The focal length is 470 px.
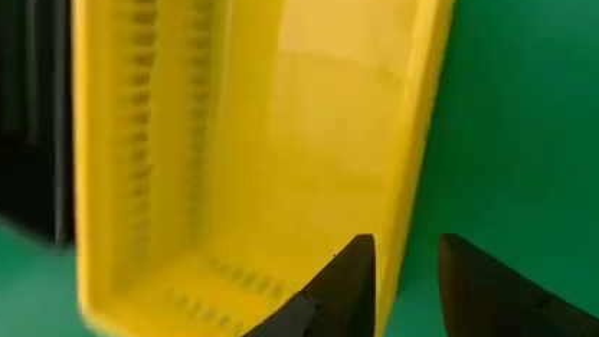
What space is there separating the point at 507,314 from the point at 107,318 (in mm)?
155

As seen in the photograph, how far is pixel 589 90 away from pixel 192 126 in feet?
0.48

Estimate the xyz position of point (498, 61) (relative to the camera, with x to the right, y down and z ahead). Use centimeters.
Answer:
(6.7, -3.6, 15.0)

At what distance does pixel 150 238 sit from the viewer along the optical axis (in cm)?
19.0

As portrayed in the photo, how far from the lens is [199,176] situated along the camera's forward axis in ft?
0.67

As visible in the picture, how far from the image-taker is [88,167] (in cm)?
16.2

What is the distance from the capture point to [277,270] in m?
0.20

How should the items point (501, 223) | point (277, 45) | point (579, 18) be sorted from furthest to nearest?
point (277, 45), point (501, 223), point (579, 18)

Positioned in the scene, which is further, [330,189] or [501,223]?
[330,189]

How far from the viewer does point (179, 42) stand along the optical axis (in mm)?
177

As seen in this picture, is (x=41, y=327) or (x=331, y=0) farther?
(x=41, y=327)

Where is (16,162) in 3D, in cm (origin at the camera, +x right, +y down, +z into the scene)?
(-13.6, -0.3, 24.5)

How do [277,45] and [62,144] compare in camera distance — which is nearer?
[277,45]

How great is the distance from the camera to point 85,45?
0.15 meters

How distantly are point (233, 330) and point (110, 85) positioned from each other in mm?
96

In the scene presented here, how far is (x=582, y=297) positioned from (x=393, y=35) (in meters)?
0.11

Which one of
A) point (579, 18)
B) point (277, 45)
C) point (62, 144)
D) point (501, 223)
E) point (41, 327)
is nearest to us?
point (579, 18)

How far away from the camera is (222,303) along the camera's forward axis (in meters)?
0.19

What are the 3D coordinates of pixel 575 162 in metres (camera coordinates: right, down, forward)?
(0.091, -0.002, 0.143)

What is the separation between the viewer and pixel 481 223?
0.534 feet

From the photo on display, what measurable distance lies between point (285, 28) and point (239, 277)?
10.3cm

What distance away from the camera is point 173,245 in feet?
0.66

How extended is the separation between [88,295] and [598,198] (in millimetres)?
180
